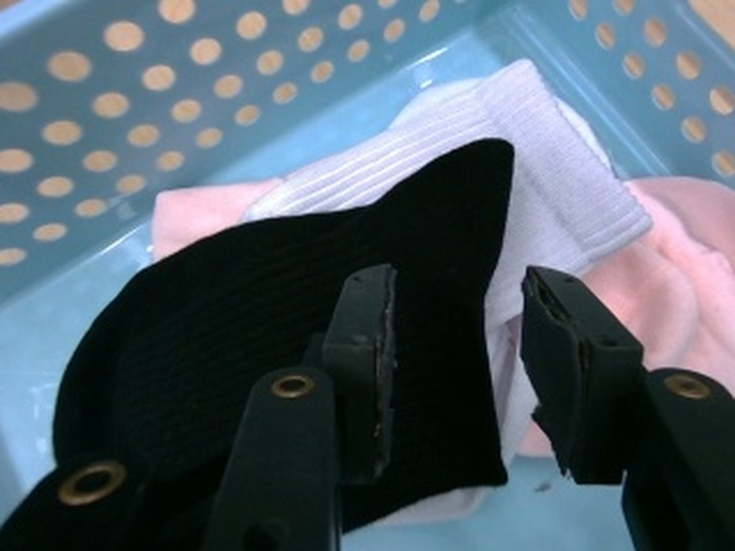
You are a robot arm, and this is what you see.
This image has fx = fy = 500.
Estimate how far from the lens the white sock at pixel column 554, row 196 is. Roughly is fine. ~141 millimeters
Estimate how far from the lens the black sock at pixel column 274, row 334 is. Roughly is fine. ~127 millimeters
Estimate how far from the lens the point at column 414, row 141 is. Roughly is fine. ~154 millimeters
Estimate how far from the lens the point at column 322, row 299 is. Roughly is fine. ~125 millimeters
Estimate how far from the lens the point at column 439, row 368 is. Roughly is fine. ~117 millimeters
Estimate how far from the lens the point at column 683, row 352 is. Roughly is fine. ~137 millimeters
